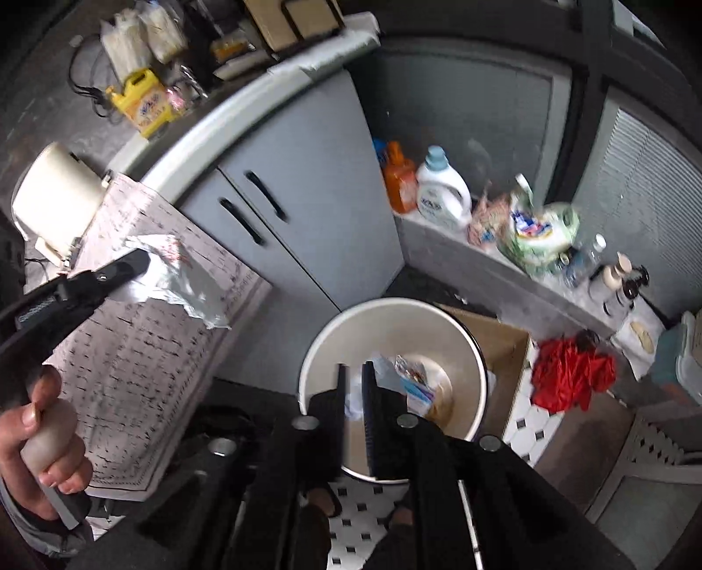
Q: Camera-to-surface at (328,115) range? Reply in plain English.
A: Approximately 43.4 cm.
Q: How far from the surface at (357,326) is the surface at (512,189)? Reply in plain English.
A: ~56.2 cm
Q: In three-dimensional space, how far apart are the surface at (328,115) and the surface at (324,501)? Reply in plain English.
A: Roughly 115.7 cm.
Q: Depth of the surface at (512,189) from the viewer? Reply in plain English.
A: I'd say 57.5 cm.
